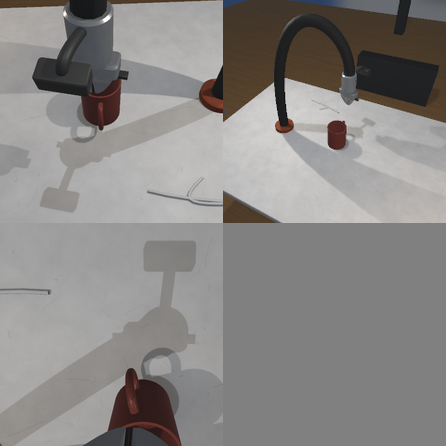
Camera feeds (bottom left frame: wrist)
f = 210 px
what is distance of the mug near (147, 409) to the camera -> 22.4 centimeters.
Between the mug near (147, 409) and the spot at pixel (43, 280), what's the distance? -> 21.3 centimeters.
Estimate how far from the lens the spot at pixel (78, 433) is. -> 33.5 centimeters.
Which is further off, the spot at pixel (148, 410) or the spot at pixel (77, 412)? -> The spot at pixel (77, 412).
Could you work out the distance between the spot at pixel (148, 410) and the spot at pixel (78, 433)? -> 16.1 centimeters.
